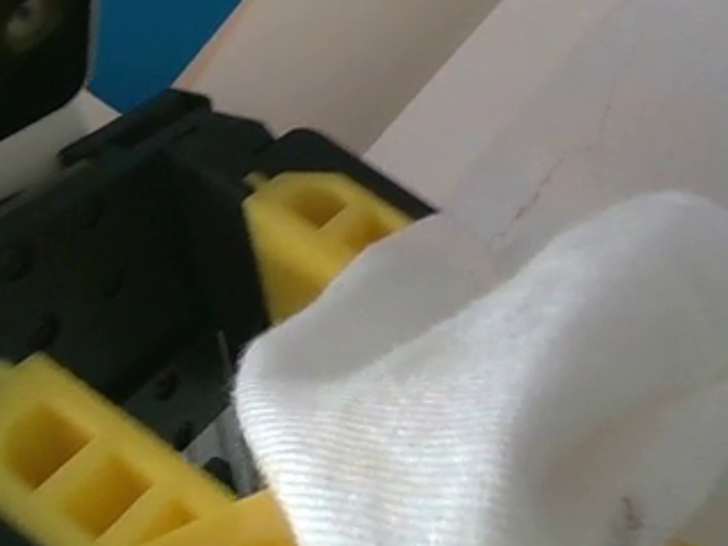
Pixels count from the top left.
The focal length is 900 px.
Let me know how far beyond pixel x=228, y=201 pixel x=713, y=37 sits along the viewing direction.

About 10.7 in.

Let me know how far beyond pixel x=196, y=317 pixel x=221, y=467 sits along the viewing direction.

About 13.4 in.

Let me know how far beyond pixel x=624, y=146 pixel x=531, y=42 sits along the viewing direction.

About 4.7 in.

